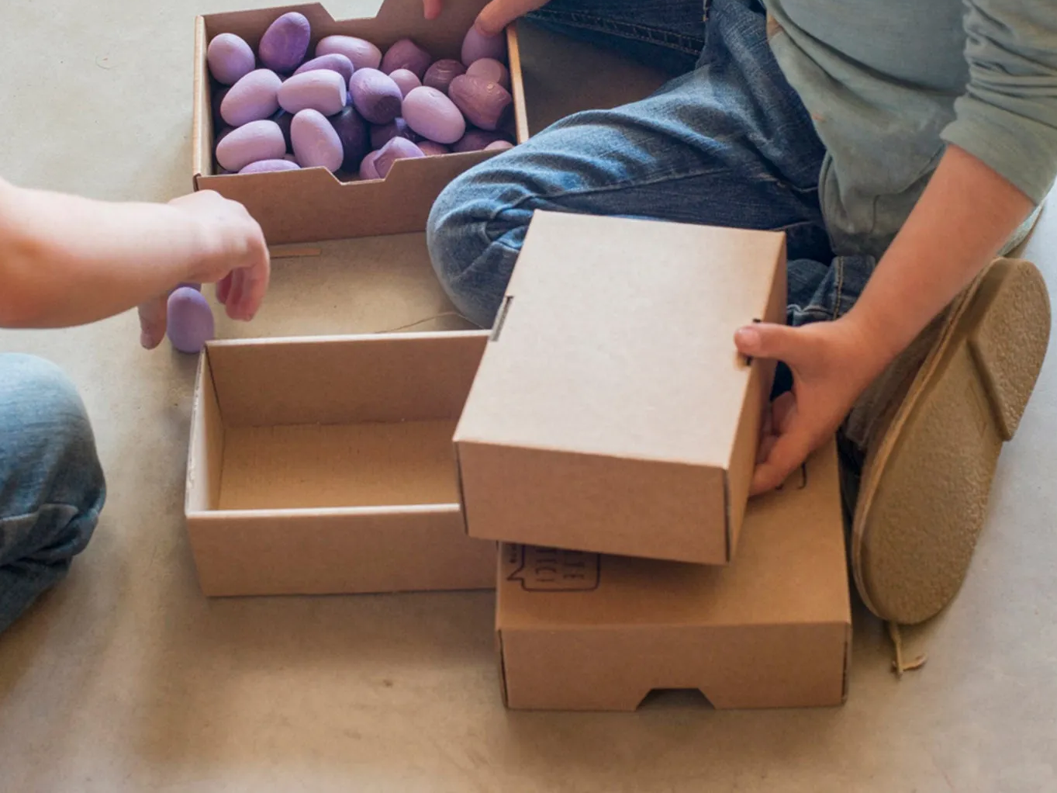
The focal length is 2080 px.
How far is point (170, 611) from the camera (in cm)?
90.4
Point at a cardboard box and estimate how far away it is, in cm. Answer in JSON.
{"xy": [620, 390], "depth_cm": 79.9}
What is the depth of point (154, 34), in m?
1.18
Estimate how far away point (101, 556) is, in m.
0.93
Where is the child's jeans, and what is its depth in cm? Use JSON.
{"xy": [656, 136], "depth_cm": 98.5}
